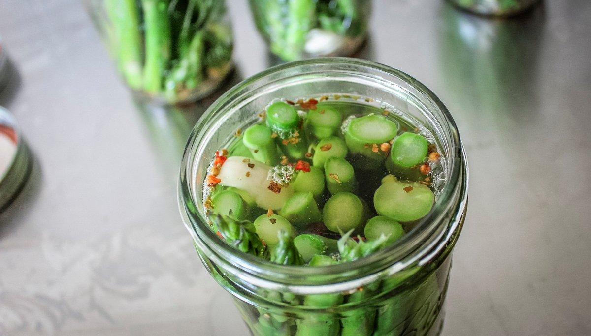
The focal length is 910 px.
**In this picture, how far from the camera is the jar mouth opening at pixel x=334, y=272 in inches?**
9.7 inches.

**camera to the cut asparagus stem end at pixel x=403, y=200 distance pls
I need it in inches.**
11.0 inches.

**How distant is the cut asparagus stem end at pixel x=403, y=200 from the jar mouth opening at pixel x=334, y=272 in inches?**
1.7 inches.

**Looking at this photo, what's the depth of the spot at pixel x=290, y=97 in inches?**
12.6 inches.

**depth of the spot at pixel x=335, y=195
I need it in inches.**
11.3 inches.

**Give the depth of the spot at pixel x=521, y=227 relative to the camera. I need it in inches.**
14.7 inches.

**Depth of the spot at pixel x=325, y=241 from the viewer in inches?**
10.9 inches.

